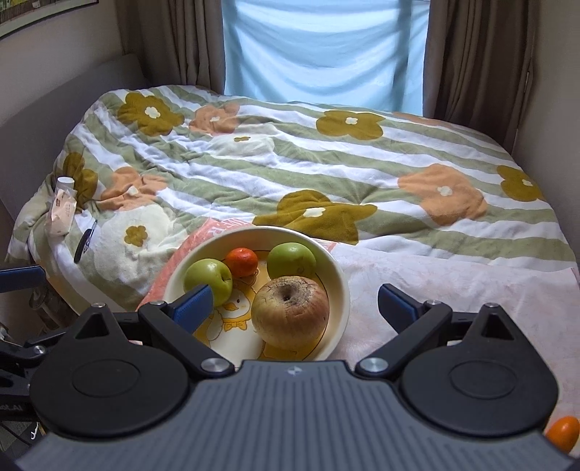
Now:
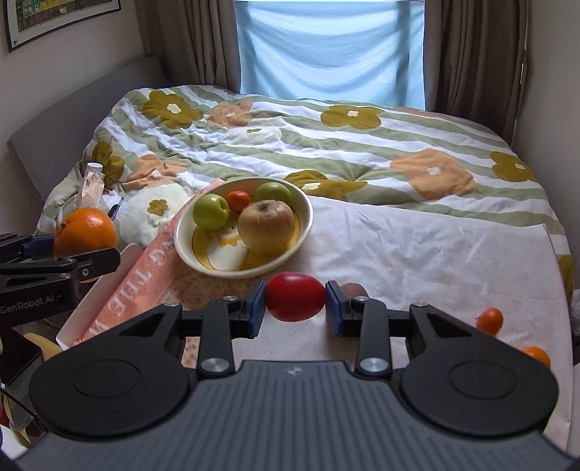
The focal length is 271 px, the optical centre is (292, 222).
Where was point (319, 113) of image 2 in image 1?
[314, 120]
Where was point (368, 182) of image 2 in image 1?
[377, 206]
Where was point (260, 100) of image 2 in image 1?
[247, 104]
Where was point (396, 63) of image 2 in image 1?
[393, 65]
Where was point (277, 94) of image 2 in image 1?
[264, 95]
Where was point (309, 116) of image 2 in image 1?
[303, 123]
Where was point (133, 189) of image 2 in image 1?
[108, 209]
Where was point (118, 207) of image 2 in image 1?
[91, 232]
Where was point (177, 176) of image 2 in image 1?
[156, 195]
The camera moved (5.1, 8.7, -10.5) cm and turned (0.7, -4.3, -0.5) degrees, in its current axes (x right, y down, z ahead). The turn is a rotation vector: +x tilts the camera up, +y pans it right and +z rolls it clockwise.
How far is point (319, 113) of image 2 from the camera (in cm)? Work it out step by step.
Same point in image 1: (314, 120)
Lens distortion: too large to triangulate
Depth by eye ≈ 114.4 cm
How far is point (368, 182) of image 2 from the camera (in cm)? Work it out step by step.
Same point in image 1: (377, 206)
Lens distortion: small
With the camera's turn undone = (377, 206) rotated by (-0.7, 4.3, 0.5) degrees = (400, 210)
Shift in x = 400 - 368 = 32 px
Pixels from centre = 400 - 292 = 108 px
Depth = (focal length × move right - pixels from centre × move ahead) / shift = (271 × 5.1 - 108 × (-10.5)) / 32 = (1382.1 - (-1134)) / 32 = 2516.1 / 32 = 78.6 cm
